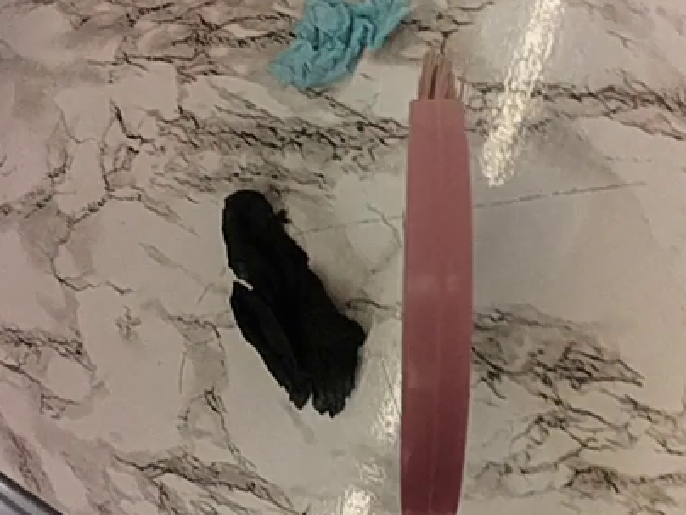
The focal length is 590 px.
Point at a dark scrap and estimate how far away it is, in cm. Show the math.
Location: (292, 305)
Endpoints: (223, 213), (347, 398)
Size in pixels = √((347 - 223)² + (398 - 213)²) = 223 px
Physical size ≈ 10.2 cm
Distance from the camera = focal length · physical size / size in pixels = 590 · 10.2 / 223 = 27.0 cm
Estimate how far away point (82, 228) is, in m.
0.282
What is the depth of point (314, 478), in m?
0.274
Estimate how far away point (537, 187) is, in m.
0.240
